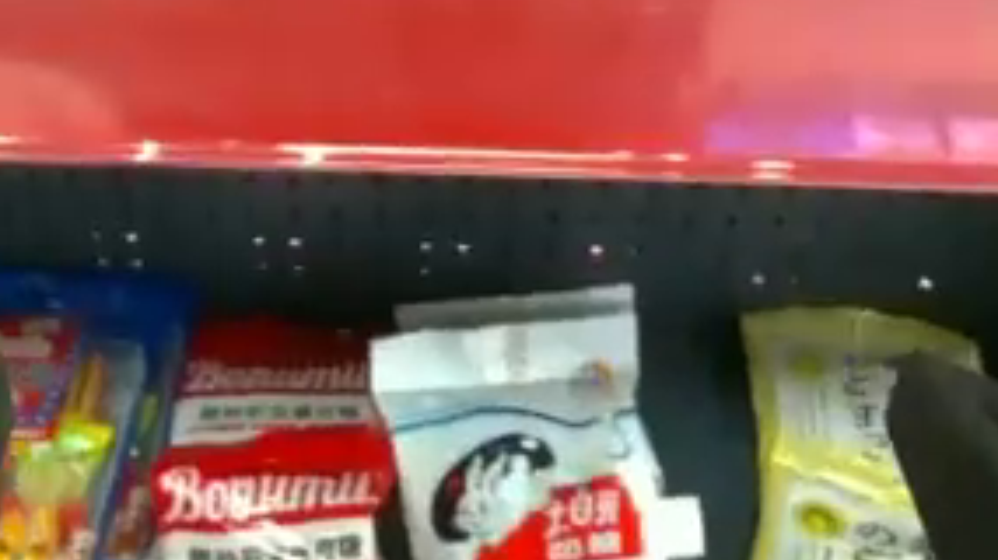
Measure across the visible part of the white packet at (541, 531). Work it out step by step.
Real span ≈ 14.7 cm
Endpoints: (410, 547), (691, 514)
Span in pixels = √((691 − 410)² + (547 − 514)²) = 283 px
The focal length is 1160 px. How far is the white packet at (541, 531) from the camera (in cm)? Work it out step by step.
Depth = focal length × real span ÷ span in pixels = 1160 × 14.7 ÷ 283 = 60.3 cm
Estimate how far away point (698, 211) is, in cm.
64.3
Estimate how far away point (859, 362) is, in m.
0.661
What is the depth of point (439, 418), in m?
0.600
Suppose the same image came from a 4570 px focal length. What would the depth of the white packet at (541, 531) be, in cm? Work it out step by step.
Depth = focal length × real span ÷ span in pixels = 4570 × 14.7 ÷ 283 = 237.4 cm
